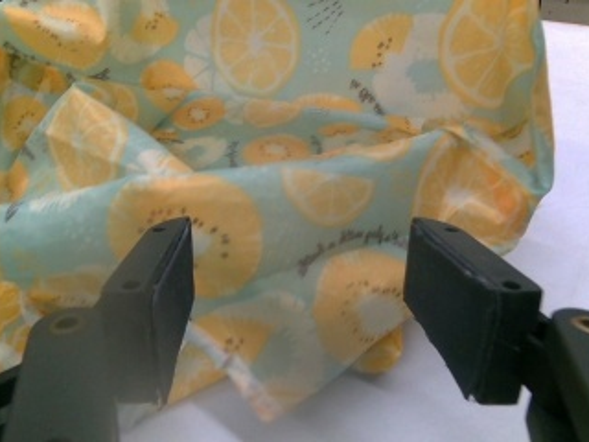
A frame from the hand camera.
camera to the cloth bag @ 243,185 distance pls 124 mm
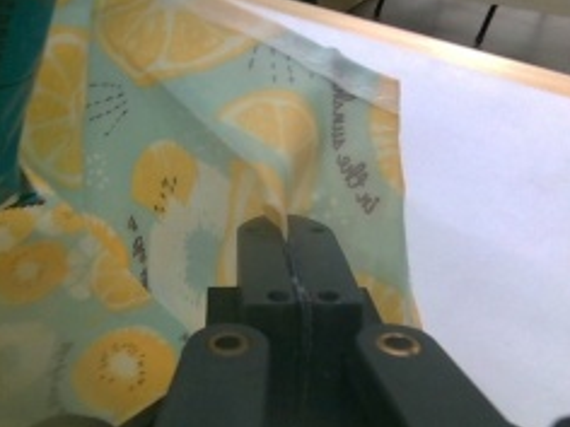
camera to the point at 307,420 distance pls 83 mm
